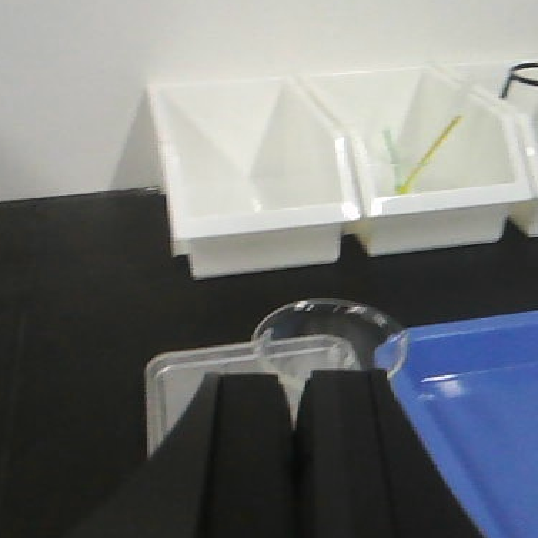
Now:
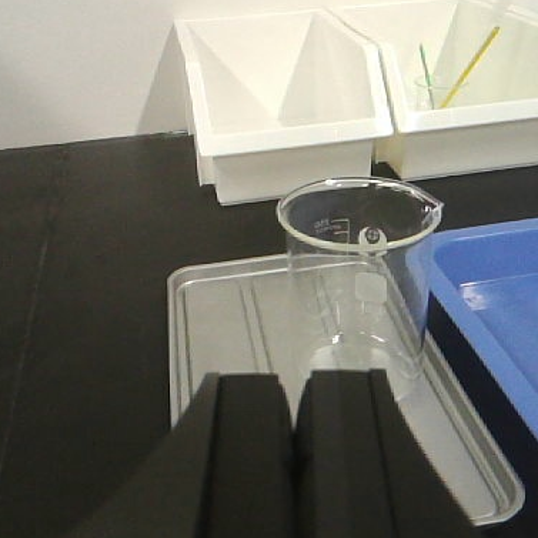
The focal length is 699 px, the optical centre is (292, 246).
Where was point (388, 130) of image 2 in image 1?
[356, 215]
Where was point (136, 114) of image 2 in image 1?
[110, 169]
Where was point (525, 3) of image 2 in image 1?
[485, 77]
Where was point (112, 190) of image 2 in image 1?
[87, 257]
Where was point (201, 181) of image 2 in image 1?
[175, 252]
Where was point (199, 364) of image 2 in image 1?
hidden
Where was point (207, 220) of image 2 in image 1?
[181, 297]
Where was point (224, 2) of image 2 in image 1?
[200, 68]
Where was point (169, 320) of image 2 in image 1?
[146, 413]
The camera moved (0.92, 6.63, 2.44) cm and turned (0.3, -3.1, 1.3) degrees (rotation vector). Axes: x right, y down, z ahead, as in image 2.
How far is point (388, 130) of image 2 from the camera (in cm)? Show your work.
In image 1: (356, 215)
Lens distortion: small
Corrected for the turn = (356, 215) rotated by (-0.3, 3.1, -1.3) degrees = (394, 217)
Parallax in y = 217 - 130 = 87 px
Pixels from centre = 217 - 246 = -29 px
Depth = (focal length * move down - pixels from centre * move ahead) / parallax = (699 * 6.63 - (-29) * 2.44) / 87 = (4634.37 - (-70.76)) / 87 = 4705.13 / 87 = 54.1 cm
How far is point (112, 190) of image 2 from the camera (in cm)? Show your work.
In image 1: (87, 257)
Lens distortion: small
Corrected for the turn = (87, 257) rotated by (-0.3, 3.1, -1.3) degrees = (128, 265)
Parallax in y = 265 - 190 = 75 px
Pixels from centre = 265 - 246 = 19 px
Depth = (focal length * move down - pixels from centre * move ahead) / parallax = (699 * 6.63 - 19 * 2.44) / 75 = (4634.37 - 46.36) / 75 = 4588.01 / 75 = 61.2 cm
